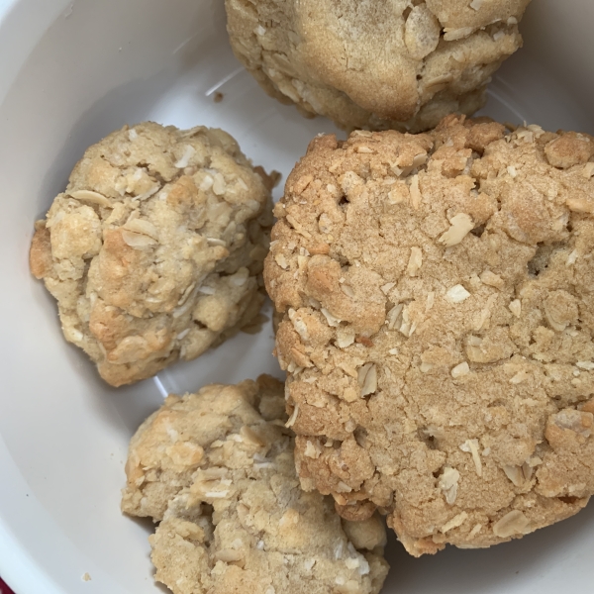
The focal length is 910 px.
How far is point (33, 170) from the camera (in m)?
0.199
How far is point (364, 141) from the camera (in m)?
0.186
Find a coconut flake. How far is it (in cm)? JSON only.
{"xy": [474, 452], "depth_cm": 17.7}
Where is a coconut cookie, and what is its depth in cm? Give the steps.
Location: (154, 248)
Edges: (97, 365), (218, 130)
Size in pixels = sqrt((218 - 97)^2 + (365 - 130)^2) = 264 px
True size: about 5.8 cm
Distance = focal length * true size / size in pixels = 910 * 5.8 / 264 = 20.0 cm
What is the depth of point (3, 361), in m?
0.190
